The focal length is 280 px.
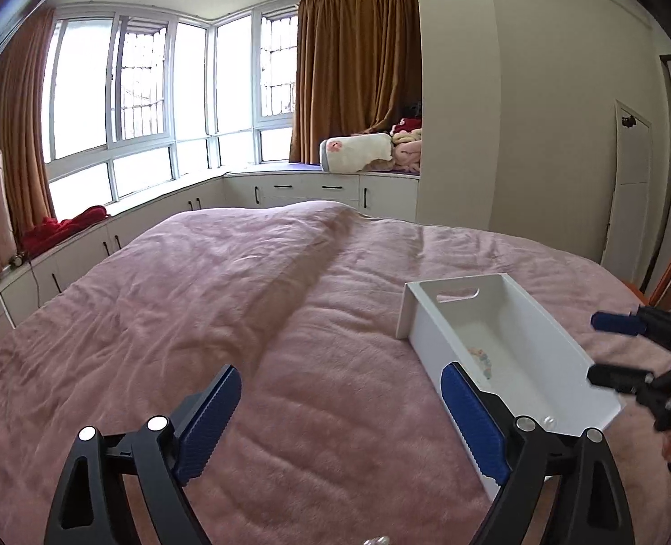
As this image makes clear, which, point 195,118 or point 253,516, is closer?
point 253,516

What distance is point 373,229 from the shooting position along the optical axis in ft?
2.58

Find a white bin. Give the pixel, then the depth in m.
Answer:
(557, 342), 0.268 m

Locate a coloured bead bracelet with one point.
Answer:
[481,358]

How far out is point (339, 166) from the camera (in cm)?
164.5

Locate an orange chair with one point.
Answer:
(670, 284)

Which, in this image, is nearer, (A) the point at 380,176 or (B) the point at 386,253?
(B) the point at 386,253

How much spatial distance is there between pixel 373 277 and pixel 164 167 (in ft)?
7.94

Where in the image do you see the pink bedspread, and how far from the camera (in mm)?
[246,324], 384 mm

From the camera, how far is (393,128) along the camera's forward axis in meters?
1.65

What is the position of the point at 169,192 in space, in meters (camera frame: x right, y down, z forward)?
(-1.044, -0.521, 1.473)

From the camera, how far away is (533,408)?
0.894 ft

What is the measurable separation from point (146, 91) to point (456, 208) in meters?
2.57

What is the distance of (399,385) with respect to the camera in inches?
12.71

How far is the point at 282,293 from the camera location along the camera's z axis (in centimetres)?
45.9

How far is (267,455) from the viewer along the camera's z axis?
0.23 m

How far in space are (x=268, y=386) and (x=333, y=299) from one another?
0.20 m

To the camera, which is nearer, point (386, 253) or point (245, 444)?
point (245, 444)

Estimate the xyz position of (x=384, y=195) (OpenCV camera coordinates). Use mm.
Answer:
(301, -478, 1660)

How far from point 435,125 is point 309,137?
1177 mm

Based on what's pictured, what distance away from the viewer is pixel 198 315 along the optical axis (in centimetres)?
39.0
